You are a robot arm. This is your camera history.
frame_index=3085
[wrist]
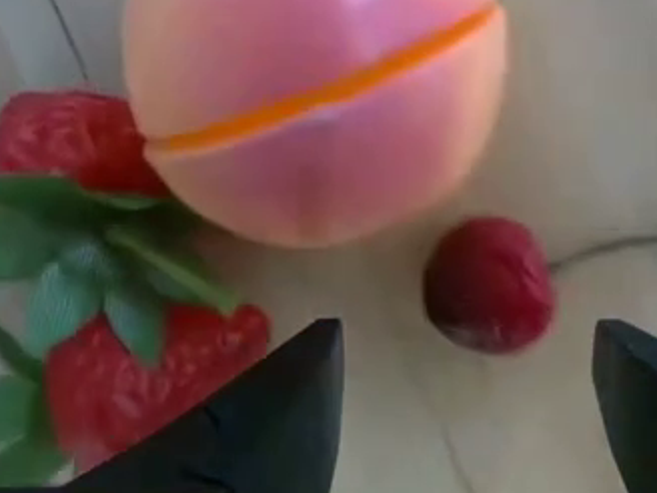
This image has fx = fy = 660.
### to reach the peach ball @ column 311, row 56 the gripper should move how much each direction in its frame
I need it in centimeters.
left: 2.3, up: 4.9, back: 2.1

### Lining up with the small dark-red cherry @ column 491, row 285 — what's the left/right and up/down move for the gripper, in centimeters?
right: 0.1, up: 1.0

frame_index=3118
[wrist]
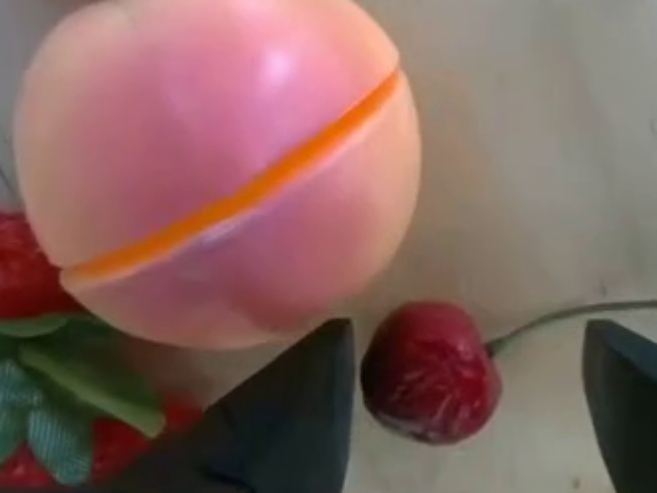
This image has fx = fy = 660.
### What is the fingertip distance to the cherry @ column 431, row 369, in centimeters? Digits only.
1.1

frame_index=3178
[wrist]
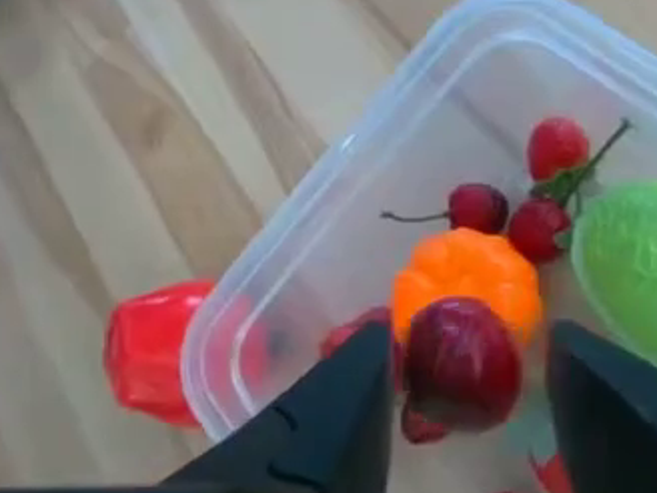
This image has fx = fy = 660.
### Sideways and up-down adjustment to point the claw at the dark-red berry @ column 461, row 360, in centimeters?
left: 0.4, down: 0.3

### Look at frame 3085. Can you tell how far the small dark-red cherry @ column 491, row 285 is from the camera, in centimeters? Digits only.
10.7

